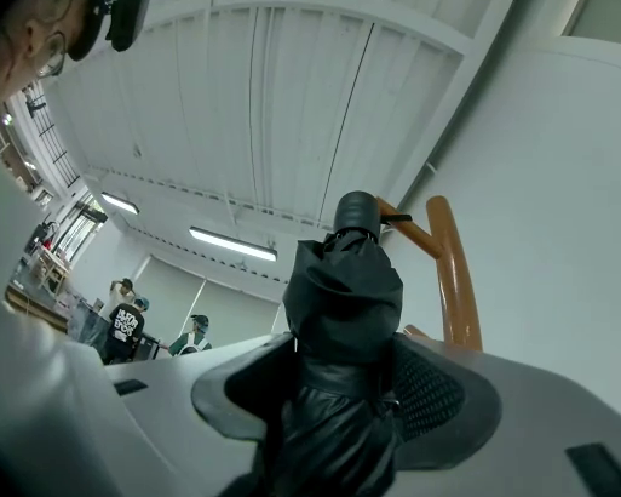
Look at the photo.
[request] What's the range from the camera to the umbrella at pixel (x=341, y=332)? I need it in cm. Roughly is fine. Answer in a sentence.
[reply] The range from the camera to the umbrella at pixel (x=341, y=332) is 9 cm.
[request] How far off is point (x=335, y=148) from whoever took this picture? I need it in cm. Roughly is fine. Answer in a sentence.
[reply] Seen from the camera, point (x=335, y=148) lies at a depth of 130 cm.
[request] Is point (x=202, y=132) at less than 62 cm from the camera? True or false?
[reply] false
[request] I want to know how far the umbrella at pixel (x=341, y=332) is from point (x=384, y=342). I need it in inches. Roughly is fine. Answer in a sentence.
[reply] The estimated distance from point (x=384, y=342) to the umbrella at pixel (x=341, y=332) is 1 in.
